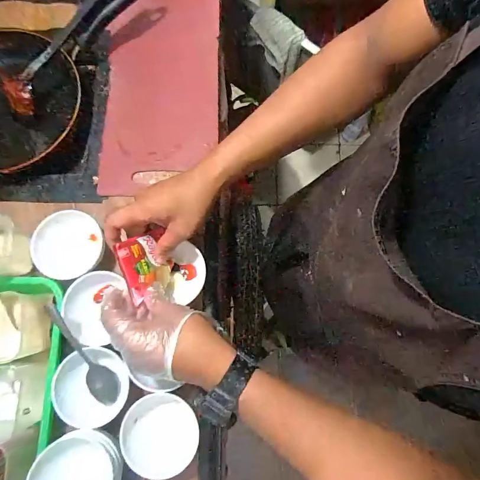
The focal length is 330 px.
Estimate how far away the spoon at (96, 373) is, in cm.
42.0
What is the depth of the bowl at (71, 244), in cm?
46.7
